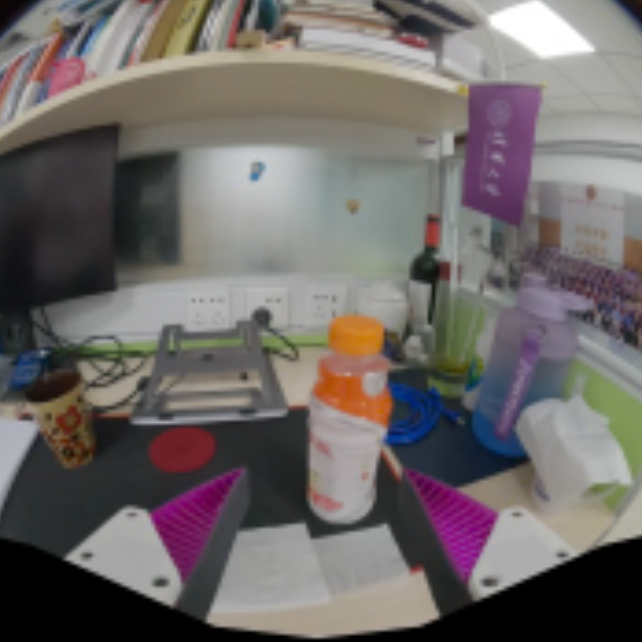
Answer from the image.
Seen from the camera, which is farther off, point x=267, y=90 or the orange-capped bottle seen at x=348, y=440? Point x=267, y=90
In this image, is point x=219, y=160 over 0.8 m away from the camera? Nope
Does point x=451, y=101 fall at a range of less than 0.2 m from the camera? Nope
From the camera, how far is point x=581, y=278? 0.303 m
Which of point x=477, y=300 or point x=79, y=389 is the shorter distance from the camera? Point x=79, y=389
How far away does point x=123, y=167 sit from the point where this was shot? 0.481 m
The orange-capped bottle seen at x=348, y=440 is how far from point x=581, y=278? 0.352 m
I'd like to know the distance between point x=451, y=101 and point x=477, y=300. 0.329 m
